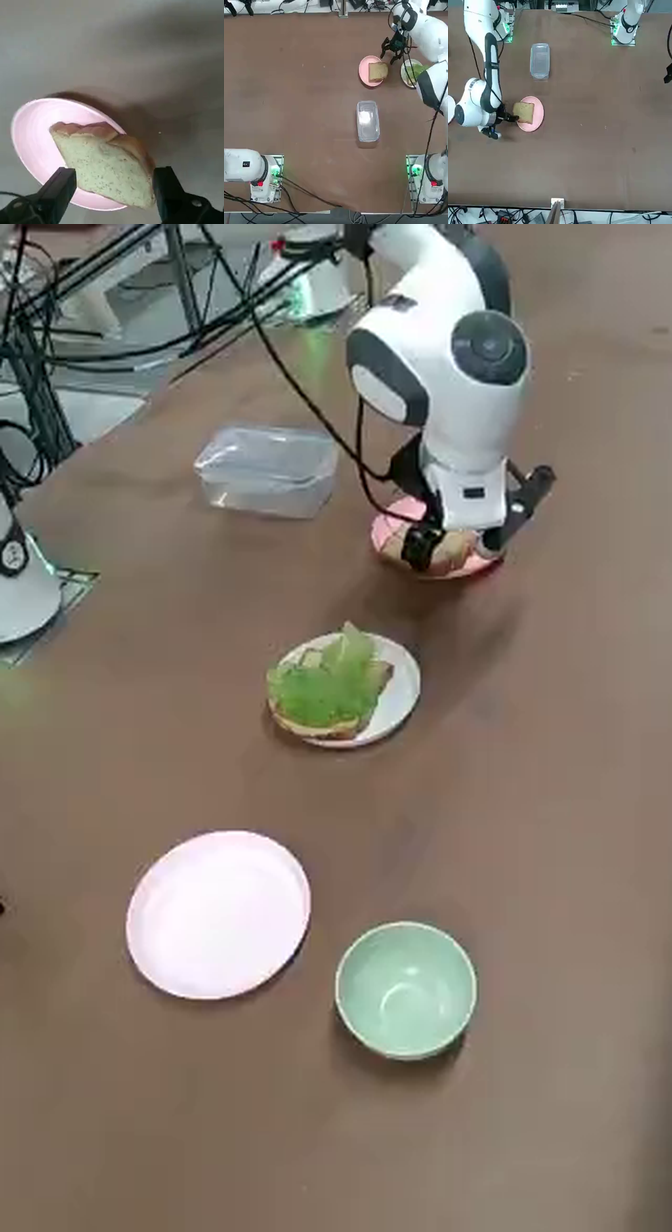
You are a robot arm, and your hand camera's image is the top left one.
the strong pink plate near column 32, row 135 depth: 282 mm
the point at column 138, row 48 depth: 178 mm
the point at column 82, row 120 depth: 237 mm
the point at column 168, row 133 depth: 210 mm
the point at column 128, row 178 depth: 201 mm
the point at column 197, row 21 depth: 148 mm
